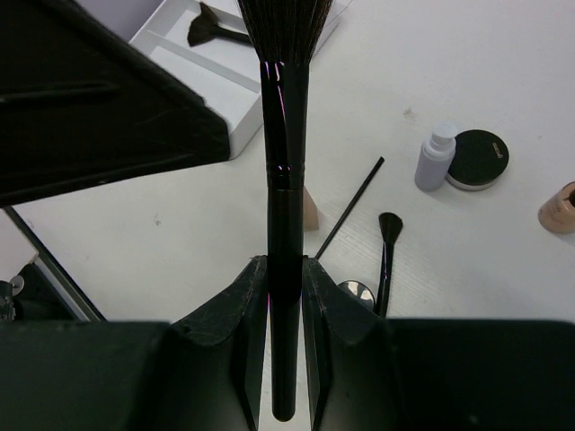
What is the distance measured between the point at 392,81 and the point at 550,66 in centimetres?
17.4

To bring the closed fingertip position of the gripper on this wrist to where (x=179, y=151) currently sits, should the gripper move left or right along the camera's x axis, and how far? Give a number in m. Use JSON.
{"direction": "left", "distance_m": 0.029}

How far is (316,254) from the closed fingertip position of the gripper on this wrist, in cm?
26.0

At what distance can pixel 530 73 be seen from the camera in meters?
0.40

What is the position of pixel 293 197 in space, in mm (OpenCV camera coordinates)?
(3, -6, 133)

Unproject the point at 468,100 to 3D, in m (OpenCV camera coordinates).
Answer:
(0.218, -0.135, 0.415)

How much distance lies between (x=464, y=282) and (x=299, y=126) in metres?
0.31

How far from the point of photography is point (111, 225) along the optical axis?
50.1 centimetres

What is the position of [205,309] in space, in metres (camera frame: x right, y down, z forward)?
(-0.020, 0.024, 0.089)

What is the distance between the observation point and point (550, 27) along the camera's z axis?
415 mm

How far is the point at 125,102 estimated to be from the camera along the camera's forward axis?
89 mm

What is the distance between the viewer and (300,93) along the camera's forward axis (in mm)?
127

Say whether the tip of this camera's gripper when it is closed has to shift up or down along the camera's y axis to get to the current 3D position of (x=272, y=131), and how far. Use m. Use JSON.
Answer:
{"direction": "up", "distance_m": 0.051}

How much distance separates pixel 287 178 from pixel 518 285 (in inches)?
12.68

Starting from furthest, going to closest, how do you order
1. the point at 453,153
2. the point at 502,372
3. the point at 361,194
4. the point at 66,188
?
the point at 361,194 → the point at 453,153 → the point at 66,188 → the point at 502,372

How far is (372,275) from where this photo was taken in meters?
0.38

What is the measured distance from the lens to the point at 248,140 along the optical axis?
0.48m

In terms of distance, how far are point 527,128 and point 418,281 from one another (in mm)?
210

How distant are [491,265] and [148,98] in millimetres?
369

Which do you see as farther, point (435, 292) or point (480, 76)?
point (480, 76)

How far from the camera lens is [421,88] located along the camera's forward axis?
1.430 ft

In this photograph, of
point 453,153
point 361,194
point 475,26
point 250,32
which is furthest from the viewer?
point 475,26

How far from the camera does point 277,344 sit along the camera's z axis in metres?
0.15

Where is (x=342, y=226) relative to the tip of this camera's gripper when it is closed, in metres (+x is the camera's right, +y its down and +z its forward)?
(0.067, -0.006, 0.260)

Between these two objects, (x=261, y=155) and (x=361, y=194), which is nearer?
(x=361, y=194)

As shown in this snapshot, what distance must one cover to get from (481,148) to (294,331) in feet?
1.05

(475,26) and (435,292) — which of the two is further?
(475,26)
